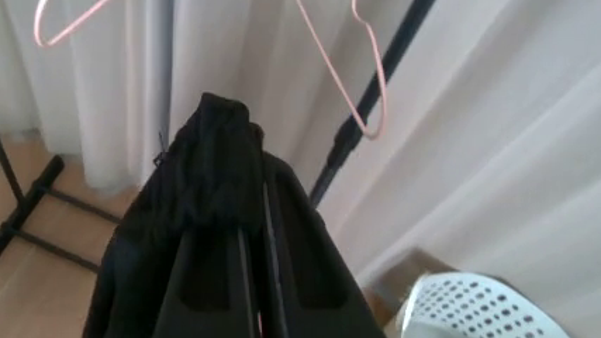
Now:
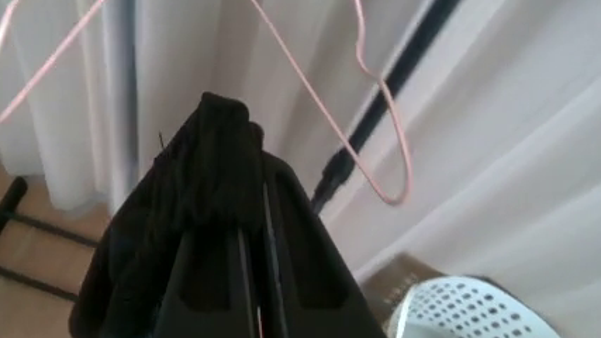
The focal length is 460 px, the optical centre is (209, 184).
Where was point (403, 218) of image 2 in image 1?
[414, 208]
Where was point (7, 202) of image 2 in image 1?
[44, 177]
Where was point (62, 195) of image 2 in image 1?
[96, 173]
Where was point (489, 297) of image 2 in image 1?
[502, 298]
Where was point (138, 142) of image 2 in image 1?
[169, 127]
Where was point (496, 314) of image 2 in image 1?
[508, 316]
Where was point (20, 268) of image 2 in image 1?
[51, 239]
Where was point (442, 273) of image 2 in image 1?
[453, 269]
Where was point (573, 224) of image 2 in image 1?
[583, 219]
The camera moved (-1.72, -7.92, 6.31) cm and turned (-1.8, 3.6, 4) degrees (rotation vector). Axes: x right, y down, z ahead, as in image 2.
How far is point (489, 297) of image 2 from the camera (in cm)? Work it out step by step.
In image 1: (502, 298)
Lens distortion: small
Corrected for the turn = (502, 298) rotated by (1.8, -3.6, -4) degrees = (468, 260)
Shift in y = 260 − 297 = -37 px
Pixels from centre = 260 − 184 = 76 px
Depth = (focal length × move down − pixels from centre × move ahead) / shift = (460 × (-7.92) − 76 × 6.31) / (-37) = (-3643.2 − 479.56) / (-37) = -4122.76 / (-37) = 111.4 cm
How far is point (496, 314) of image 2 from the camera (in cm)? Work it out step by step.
In image 1: (508, 316)
Lens distortion: small
Corrected for the turn = (508, 316) rotated by (1.8, -3.6, -4) degrees = (474, 277)
Shift in y = 277 − 314 = -37 px
Pixels from centre = 277 − 184 = 93 px
Depth = (focal length × move down − pixels from centre × move ahead) / shift = (460 × (-7.92) − 93 × 6.31) / (-37) = (-3643.2 − 586.83) / (-37) = -4230.03 / (-37) = 114.3 cm
